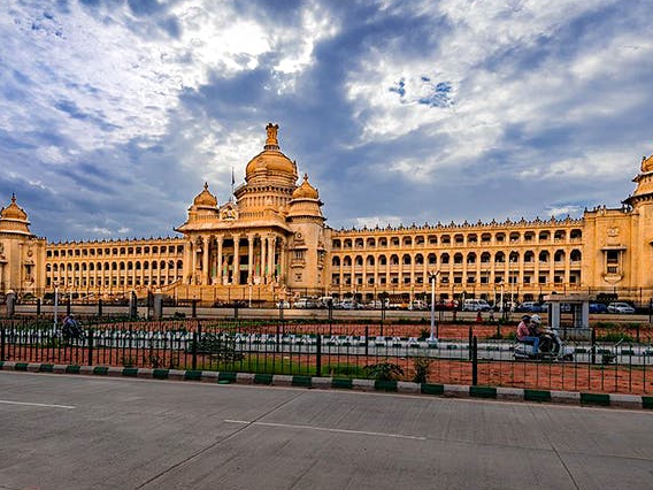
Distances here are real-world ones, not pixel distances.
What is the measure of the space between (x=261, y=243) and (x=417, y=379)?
53.1 m

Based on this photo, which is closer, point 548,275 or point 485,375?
point 485,375

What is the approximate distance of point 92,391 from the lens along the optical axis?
11021 millimetres

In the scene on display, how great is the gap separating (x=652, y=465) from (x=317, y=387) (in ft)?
22.7

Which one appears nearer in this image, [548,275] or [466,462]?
[466,462]

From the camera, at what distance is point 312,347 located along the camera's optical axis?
18.1m

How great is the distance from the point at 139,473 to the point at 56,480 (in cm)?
89

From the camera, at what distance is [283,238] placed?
2590 inches

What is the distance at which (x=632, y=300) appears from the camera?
50471mm

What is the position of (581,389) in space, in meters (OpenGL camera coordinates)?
(5.79, -3.28, -11.50)

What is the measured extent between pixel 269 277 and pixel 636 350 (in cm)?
4650

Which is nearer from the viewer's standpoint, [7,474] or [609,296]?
[7,474]

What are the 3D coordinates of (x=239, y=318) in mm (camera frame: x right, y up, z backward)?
(-6272, -5270, -36040)

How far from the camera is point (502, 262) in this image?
66.1 m

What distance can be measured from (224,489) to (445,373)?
9.31 meters

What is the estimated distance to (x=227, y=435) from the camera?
752cm

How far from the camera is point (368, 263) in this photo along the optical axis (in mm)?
72754

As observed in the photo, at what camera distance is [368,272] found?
72266 mm

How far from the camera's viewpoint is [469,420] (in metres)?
8.71

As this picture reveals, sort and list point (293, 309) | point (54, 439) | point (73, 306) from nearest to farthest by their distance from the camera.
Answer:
point (54, 439), point (293, 309), point (73, 306)

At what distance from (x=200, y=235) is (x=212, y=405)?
5951 cm

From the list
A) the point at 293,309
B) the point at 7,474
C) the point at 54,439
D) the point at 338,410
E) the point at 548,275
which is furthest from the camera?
the point at 548,275

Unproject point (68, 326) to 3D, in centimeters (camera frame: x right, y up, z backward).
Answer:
(-992, -312, -1910)
